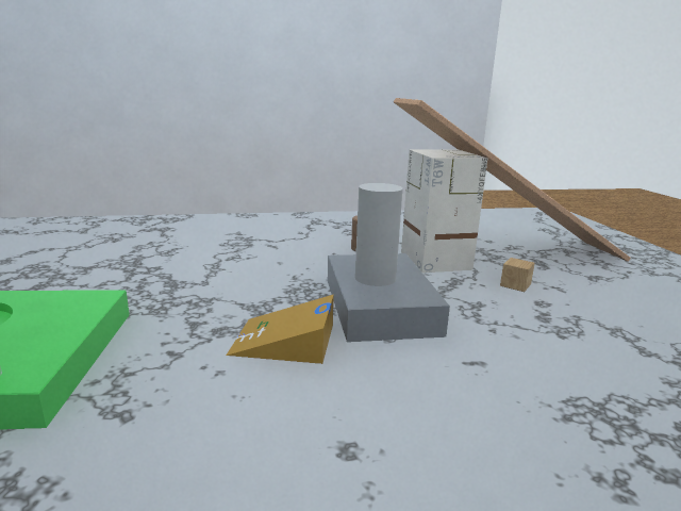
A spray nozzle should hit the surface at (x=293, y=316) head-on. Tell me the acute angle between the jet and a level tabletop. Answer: ~68°
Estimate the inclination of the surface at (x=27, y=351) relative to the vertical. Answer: ~90°
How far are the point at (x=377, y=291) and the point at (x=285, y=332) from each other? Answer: ~6.7 cm
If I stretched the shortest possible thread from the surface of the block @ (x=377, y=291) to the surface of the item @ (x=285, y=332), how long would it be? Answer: ~0.6 cm
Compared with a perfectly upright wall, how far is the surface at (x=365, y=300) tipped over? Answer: ~90°
